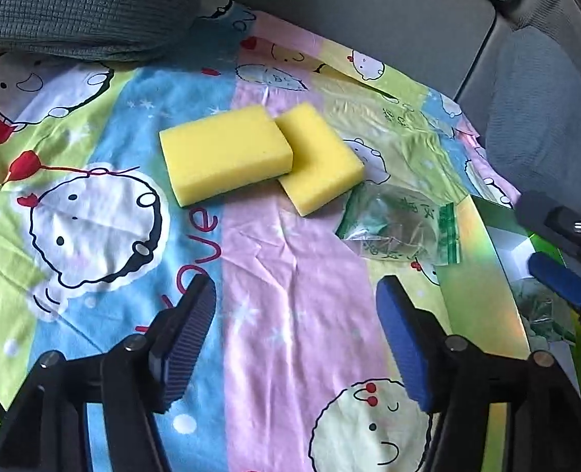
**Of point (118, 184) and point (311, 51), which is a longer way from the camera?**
Point (311, 51).

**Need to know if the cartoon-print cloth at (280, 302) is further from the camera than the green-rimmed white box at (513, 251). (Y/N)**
N.

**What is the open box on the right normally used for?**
It is normally used for holding or storing small items.

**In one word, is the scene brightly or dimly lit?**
Brightly

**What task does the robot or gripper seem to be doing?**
It seems to be picking up small items from a printed cloth, perhaps to put them in the box on the right.

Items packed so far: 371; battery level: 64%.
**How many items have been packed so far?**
So far, 371 items have been packed.

